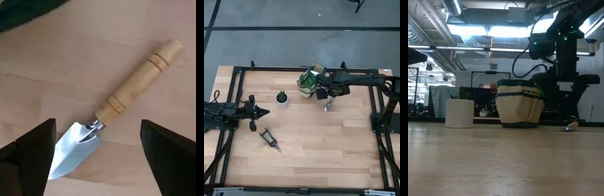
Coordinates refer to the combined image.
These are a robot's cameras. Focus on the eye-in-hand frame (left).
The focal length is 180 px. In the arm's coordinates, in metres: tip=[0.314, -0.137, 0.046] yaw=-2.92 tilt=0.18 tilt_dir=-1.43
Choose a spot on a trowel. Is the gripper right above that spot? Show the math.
Trowel: at (114, 111)
Spot straight below the gripper: (93, 105)
Gap right in the image ≈ 0.019 m
Gap up in the image ≈ -0.004 m
Image right, in the arm's axes = (cos(yaw), sin(yaw)) = (cos(-2.92), sin(-2.92)) = (-0.976, -0.220)
Image up, in the arm's axes = (-sin(yaw), cos(yaw)) = (0.220, -0.976)
Move = gap right × image right + gap up × image up = 0.019 × (-0.976, -0.220) + (-0.004) × (0.220, -0.976) = (-0.019, 0.000) m
New position = tip + move = (0.314, -0.137) + (-0.019, 0.000) = (0.295, -0.137) m
Length of the move = √((-0.019)² + 0.000²) = 0.019 m
Lined up (within 0.02 m)? 0.019 < 0.02, so yes
